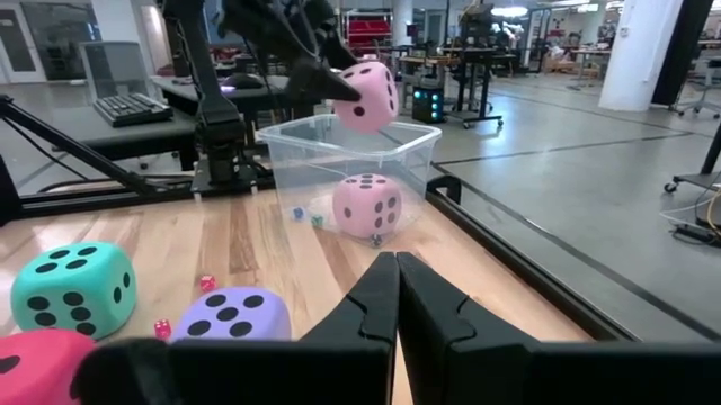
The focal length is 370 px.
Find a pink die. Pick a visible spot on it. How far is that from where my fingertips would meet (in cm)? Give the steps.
Where the fingertips would meet: at (396, 265), depth ≈ 10.9 cm
Pink die: at (366, 196), depth ≈ 52.1 cm
Forward = object depth − fingertip depth = 52.1 − 10.9 = 41.2 cm
Right of the fingertips ≈ -0.3 cm
Down from the fingertips ≈ -2.9 cm
Straight-line distance = √(forward² + right² + down²) = √(41.2² + (-0.3)² + (-2.9)²) = 41.3 cm
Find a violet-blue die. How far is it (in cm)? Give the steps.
Position in the image: (239, 313)
Edges: (183, 314), (287, 312)
Apparent size = √((287 − 183)² + (314 − 312)²) = 104 px
Real size ≈ 8.3 cm
Distance from the camera = focal length × real size ÷ apparent size = 370 × 8.3 ÷ 104 = 29.5 cm
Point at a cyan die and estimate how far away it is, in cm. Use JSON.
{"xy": [73, 293], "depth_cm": 34.6}
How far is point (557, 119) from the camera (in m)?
5.07
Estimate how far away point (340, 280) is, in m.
0.47
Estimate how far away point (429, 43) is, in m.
5.01
